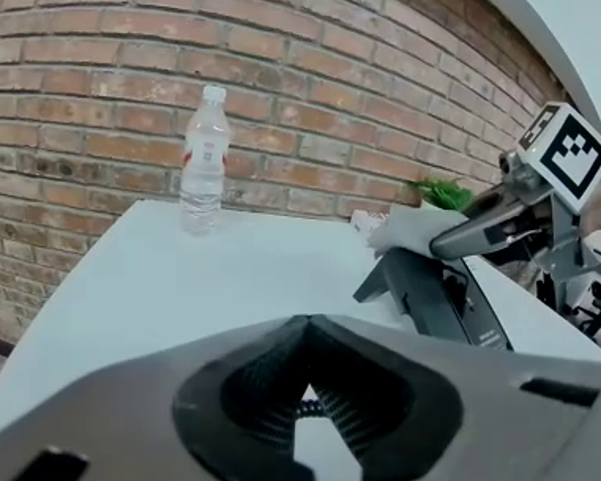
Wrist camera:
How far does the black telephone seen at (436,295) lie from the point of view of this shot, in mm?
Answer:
~225 mm
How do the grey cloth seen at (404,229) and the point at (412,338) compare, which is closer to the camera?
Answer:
the point at (412,338)
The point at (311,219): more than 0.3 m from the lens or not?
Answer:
yep
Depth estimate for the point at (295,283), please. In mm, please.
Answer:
~329 mm
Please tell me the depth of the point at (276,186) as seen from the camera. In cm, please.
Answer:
~49.3 cm
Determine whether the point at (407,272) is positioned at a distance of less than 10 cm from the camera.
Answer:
nope
